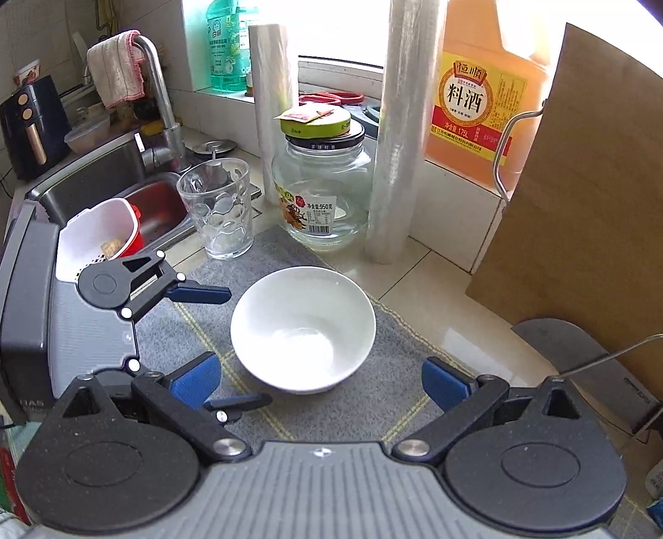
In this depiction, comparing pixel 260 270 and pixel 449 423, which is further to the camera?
pixel 260 270

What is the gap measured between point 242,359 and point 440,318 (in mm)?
197

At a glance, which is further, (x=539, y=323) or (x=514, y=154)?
(x=514, y=154)

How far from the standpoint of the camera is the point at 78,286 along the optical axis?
15.4cm

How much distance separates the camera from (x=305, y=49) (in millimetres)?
489

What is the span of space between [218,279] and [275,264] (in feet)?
0.212

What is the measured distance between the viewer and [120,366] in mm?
143

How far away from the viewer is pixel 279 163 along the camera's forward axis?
31.7cm

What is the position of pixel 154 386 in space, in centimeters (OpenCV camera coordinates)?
(-5.1, 3.3, 7.5)

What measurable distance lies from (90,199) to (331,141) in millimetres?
779

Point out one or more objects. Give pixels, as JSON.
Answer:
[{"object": "wooden cutting board", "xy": [593, 198]}]

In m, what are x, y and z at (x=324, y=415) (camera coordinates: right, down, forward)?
(-0.005, 0.114, 0.227)

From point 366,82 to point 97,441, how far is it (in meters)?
0.514

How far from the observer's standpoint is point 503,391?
76mm

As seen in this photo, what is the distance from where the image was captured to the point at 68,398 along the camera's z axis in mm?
56

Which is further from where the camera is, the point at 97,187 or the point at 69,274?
the point at 97,187

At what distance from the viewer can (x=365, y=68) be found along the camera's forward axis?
1.375 ft

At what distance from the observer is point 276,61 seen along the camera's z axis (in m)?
0.288
